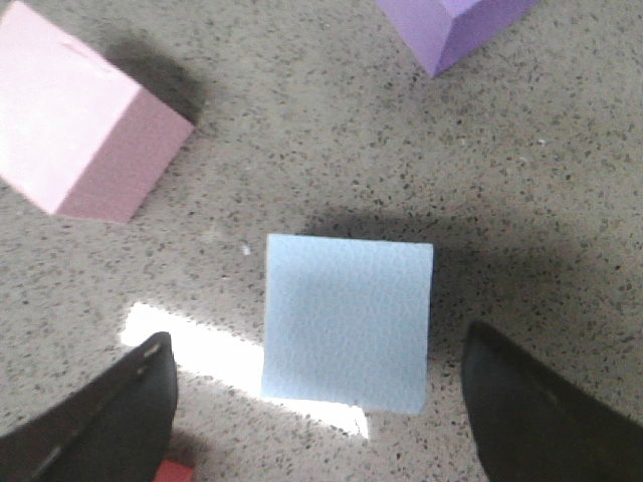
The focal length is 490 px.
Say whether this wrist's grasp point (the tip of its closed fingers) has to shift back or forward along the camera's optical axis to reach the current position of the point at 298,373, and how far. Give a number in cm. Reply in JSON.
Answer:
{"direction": "forward", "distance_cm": 5.4}

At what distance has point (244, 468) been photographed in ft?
0.770

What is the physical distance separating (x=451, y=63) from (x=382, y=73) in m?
0.032

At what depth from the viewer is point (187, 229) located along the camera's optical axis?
9.55 inches

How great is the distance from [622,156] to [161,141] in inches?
8.25

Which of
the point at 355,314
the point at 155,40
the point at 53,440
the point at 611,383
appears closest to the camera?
the point at 53,440

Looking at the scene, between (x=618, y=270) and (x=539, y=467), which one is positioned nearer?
(x=539, y=467)

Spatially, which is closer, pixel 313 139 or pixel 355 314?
pixel 355 314

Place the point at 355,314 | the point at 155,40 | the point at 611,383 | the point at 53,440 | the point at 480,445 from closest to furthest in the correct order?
the point at 53,440
the point at 480,445
the point at 355,314
the point at 611,383
the point at 155,40

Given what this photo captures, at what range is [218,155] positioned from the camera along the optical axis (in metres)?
0.243

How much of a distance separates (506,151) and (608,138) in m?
0.046

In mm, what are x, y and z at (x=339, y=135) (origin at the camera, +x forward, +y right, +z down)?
(239, 10, -46)

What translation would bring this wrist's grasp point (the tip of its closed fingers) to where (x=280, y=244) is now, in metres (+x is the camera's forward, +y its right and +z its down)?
(0.055, -0.016, -0.027)

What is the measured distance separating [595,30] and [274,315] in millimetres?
199

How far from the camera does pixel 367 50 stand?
240 millimetres

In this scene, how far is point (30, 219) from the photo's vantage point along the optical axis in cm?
24.9

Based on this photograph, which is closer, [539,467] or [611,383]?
[539,467]

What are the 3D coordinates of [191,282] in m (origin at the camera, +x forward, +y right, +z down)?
(0.241, -0.062, 0.026)

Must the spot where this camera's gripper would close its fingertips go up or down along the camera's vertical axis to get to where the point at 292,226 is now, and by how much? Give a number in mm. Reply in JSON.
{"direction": "up", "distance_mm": 33}

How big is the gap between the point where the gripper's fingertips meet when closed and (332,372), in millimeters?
55

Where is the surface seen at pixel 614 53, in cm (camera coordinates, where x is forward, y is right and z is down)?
(23.1, 13.7, -8.2)

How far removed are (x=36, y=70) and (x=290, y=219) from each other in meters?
0.119

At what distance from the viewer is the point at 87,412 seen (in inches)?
3.08

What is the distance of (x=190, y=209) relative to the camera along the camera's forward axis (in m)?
0.243

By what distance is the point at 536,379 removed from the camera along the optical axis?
0.088 m

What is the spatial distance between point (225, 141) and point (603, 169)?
178 millimetres

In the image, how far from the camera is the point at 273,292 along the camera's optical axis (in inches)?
6.73
